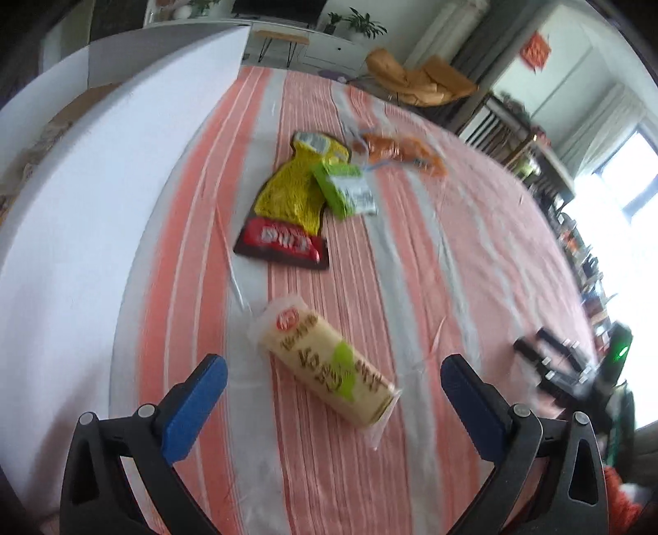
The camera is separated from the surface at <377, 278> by 7.6 inches.
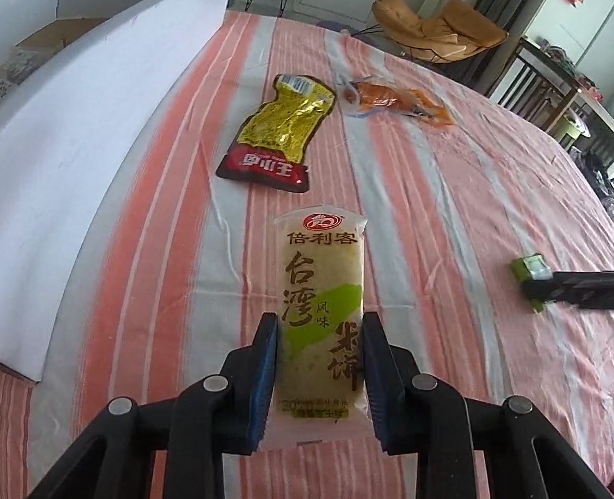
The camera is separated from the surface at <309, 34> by 17.7 inches.
